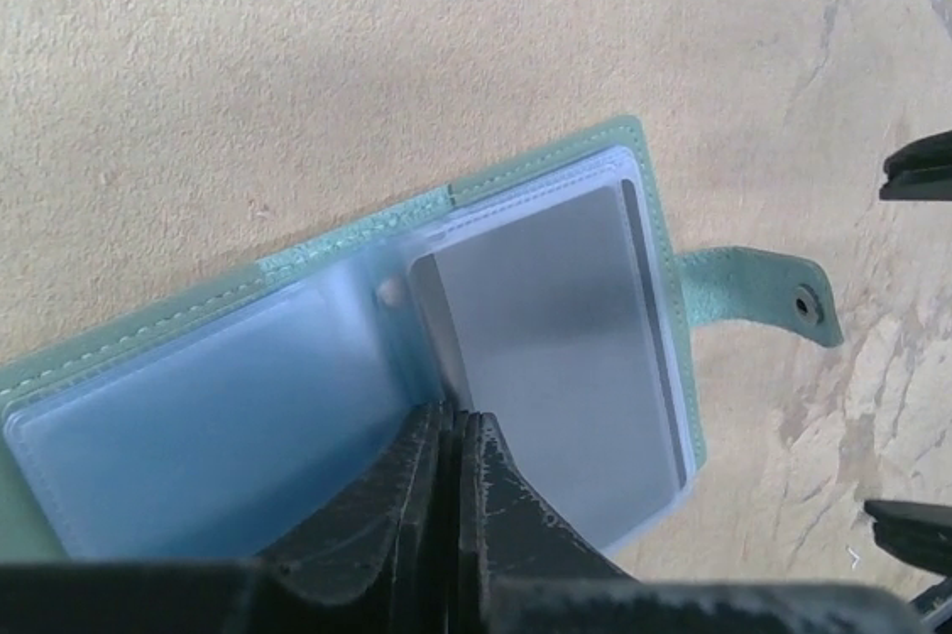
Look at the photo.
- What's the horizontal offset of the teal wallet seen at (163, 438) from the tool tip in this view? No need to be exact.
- 5 cm to the left
